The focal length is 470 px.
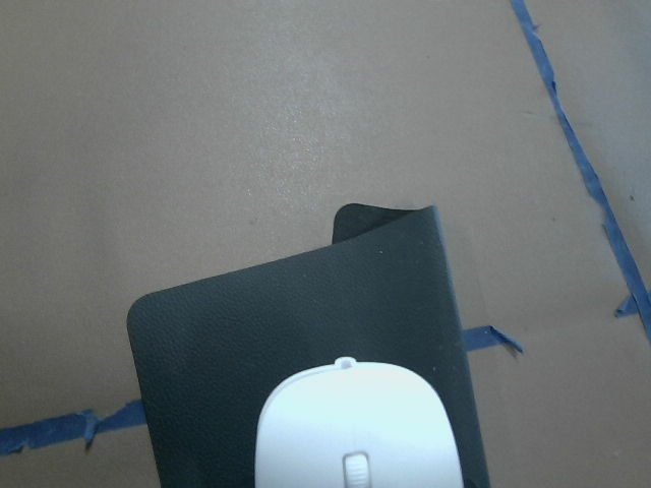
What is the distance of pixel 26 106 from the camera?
0.722 feet

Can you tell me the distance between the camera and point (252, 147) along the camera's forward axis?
0.764ft

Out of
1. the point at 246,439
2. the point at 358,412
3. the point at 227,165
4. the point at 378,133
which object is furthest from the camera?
the point at 378,133

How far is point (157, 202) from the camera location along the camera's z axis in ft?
0.704

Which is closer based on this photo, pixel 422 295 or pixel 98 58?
pixel 422 295

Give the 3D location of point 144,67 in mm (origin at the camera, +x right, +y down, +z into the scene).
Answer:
(-91, -90, 238)

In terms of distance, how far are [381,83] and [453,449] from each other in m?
0.194

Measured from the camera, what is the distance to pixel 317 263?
0.212 metres

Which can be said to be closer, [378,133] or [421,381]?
[421,381]

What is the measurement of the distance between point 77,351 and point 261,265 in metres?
0.081

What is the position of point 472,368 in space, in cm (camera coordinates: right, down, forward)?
(6.6, 5.5, 21.2)

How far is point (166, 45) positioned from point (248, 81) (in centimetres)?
4.7

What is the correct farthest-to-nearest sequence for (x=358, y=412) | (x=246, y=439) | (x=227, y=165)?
(x=227, y=165) → (x=246, y=439) → (x=358, y=412)

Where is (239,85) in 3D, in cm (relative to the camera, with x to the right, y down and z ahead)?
(-4.5, -8.3, 24.4)

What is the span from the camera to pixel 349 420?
132 millimetres

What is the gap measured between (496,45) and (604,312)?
0.167 meters

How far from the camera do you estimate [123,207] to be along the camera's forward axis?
211 millimetres

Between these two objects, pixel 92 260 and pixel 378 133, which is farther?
pixel 378 133

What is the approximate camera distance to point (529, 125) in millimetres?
268

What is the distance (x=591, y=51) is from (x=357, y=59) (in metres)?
0.156

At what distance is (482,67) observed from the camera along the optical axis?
10.92 inches

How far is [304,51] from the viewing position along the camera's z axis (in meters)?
0.259

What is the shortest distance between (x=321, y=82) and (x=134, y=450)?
0.195m
